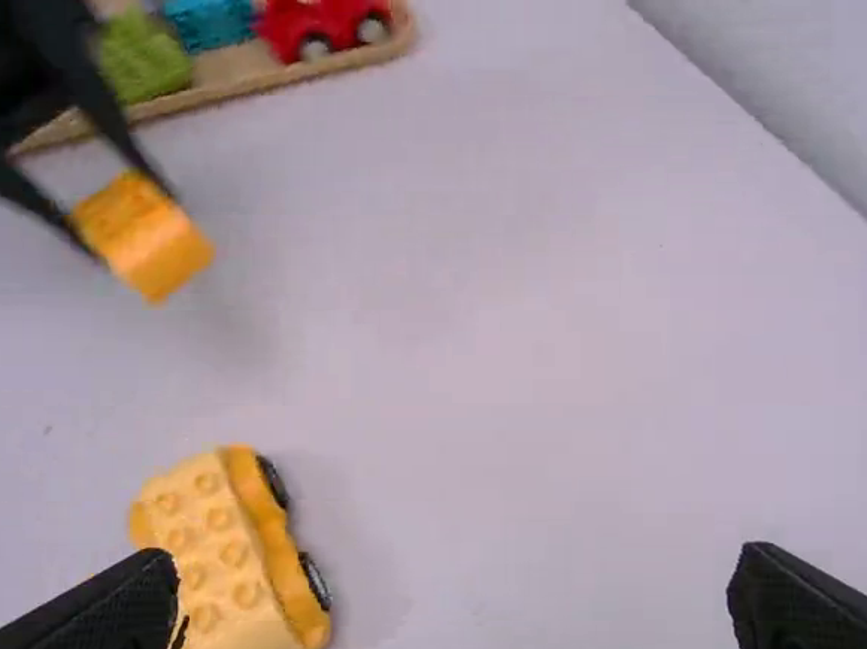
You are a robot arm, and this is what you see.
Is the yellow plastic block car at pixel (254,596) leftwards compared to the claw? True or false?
True.
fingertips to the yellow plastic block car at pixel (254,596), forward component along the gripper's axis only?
8.1 centimetres.
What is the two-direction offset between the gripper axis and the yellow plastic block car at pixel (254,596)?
Left: 7.3 centimetres / down: 9.3 centimetres.
